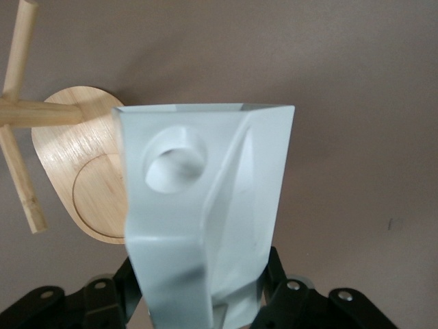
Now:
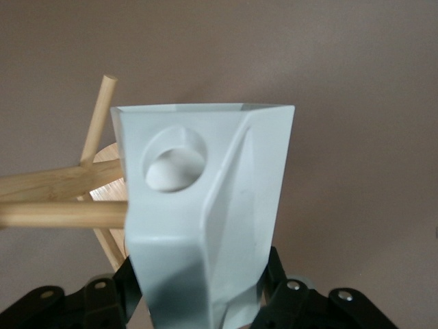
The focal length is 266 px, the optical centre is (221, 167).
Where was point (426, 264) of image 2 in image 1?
[373, 253]
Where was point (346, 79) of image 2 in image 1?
[325, 55]
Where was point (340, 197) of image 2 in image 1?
[299, 176]
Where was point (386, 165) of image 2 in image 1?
[351, 151]
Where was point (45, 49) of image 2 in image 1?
out of view
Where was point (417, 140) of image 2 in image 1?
[388, 130]
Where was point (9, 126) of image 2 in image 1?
out of view
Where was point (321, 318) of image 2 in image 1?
on the gripper
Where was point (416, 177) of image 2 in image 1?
[379, 168]
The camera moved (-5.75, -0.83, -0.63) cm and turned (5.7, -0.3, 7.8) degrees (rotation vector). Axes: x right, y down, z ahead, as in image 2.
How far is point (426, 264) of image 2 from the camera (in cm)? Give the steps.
Same point in image 1: (373, 253)
Lens distortion: small
Corrected for the turn = (373, 253) rotated by (-5.7, 0.3, -7.8) degrees = (393, 261)
Shift in x = 393 − 426 = -33 px
Pixels from centre = 393 − 221 = 172 px
Depth = (focal length × move right − pixels from centre × move ahead) / shift = (266 × (-5.75) − 172 × (-0.63)) / (-33) = (-1529.5 − (-108.36)) / (-33) = -1421.14 / (-33) = 43.1 cm
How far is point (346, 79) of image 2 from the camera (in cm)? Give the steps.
Same point in image 1: (325, 55)
Lens distortion: small
Corrected for the turn = (325, 55) rotated by (-5.7, 0.3, -7.8) degrees = (309, 72)
Shift in x = 309 − 346 = -37 px
Pixels from centre = 309 − 221 = 88 px
Depth = (focal length × move right − pixels from centre × move ahead) / shift = (266 × (-5.75) − 88 × (-0.63)) / (-37) = (-1529.5 − (-55.44)) / (-37) = -1474.06 / (-37) = 39.8 cm
